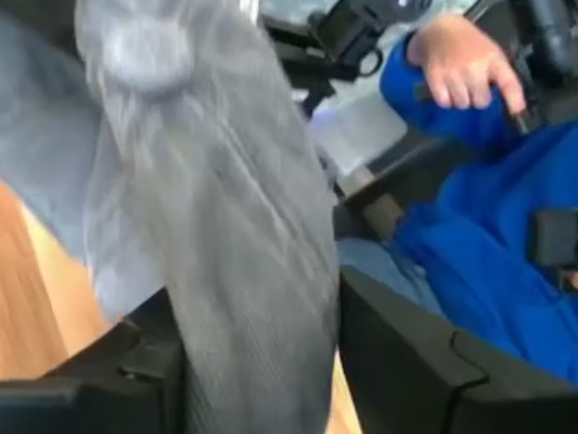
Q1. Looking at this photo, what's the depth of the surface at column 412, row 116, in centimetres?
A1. 83.9

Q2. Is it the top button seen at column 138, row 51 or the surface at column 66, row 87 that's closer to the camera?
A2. top button seen at column 138, row 51

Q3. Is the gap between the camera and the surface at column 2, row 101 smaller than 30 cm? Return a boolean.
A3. True

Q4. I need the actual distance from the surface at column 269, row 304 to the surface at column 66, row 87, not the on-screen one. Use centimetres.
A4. 9.4

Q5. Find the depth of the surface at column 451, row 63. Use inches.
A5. 22.1

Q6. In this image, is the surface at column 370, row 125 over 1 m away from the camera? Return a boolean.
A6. False

